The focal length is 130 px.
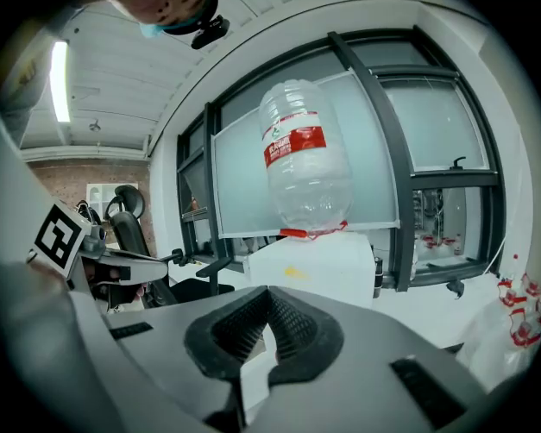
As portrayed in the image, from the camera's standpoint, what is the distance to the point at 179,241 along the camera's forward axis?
5.864 feet

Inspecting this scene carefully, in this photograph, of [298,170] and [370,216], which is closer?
[298,170]

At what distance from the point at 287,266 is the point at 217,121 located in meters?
1.874

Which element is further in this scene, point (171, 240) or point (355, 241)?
point (171, 240)

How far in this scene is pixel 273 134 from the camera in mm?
292

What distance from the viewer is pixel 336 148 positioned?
25.7 centimetres

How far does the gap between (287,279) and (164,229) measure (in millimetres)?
2145

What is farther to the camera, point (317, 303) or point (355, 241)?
point (355, 241)

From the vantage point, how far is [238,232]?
4.218ft

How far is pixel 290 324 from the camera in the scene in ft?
0.232

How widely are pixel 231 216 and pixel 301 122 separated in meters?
1.181

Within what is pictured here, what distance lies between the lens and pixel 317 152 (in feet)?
0.827

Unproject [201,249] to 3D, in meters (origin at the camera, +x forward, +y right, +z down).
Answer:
(1.900, -1.101, 0.526)

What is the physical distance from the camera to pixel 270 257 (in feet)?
0.924

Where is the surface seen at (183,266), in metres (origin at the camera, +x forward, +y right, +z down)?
(1.597, -1.252, 0.706)

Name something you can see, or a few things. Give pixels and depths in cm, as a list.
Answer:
- dispenser (309, 262): 23.2 cm

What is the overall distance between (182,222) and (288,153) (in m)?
2.125

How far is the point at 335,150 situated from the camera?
25.5cm
